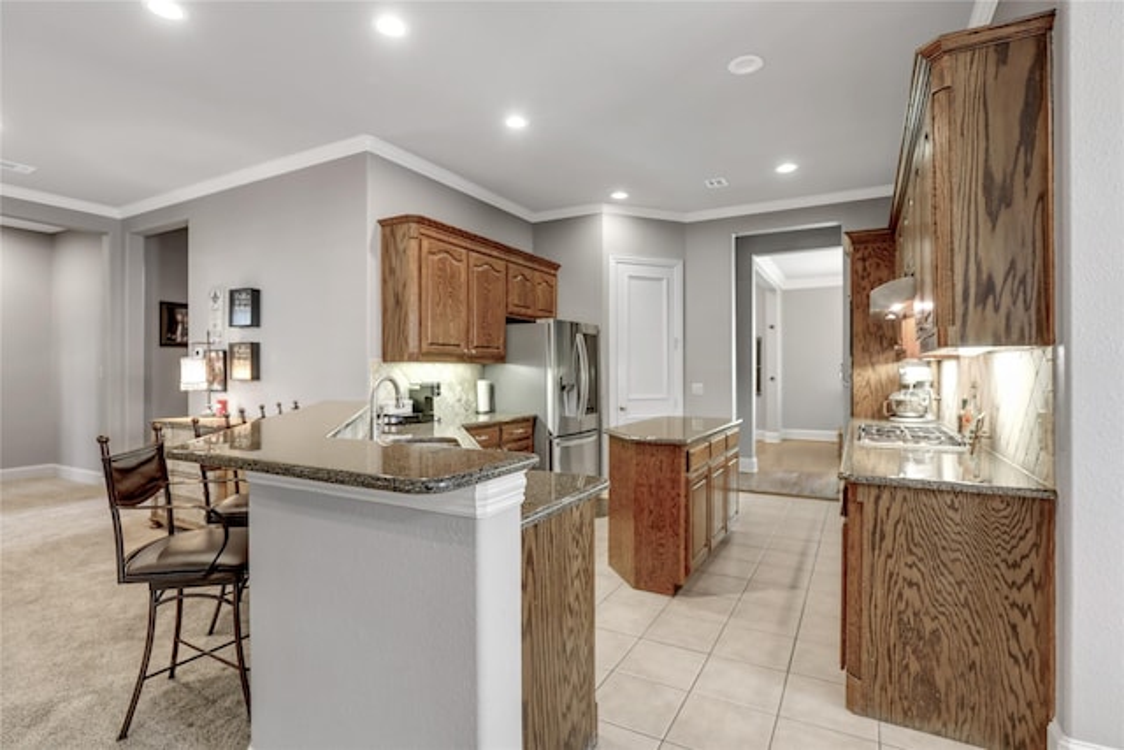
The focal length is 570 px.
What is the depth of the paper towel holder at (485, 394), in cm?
507.4
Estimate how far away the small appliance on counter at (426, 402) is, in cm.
435.9
